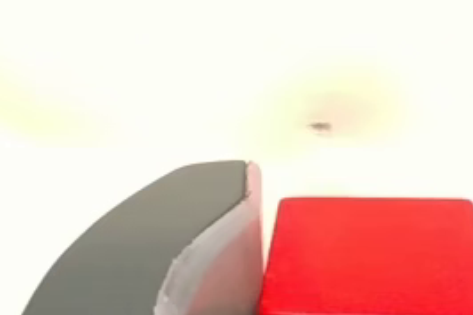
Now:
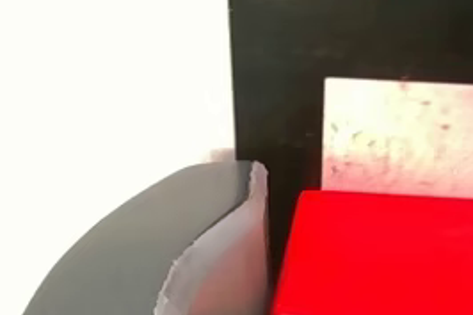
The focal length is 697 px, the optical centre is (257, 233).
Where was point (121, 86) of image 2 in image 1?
out of view
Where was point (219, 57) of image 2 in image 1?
out of view
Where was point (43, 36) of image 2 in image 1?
out of view
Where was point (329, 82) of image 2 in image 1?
out of view
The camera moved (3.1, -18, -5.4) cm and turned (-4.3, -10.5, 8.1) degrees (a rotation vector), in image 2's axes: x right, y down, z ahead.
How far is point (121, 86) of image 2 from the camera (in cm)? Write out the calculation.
In image 1: out of view, so can't triangulate
Depth ≈ 14.0 cm
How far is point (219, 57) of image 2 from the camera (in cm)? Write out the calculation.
In image 1: out of view, so can't triangulate
Depth ≈ 13.3 cm
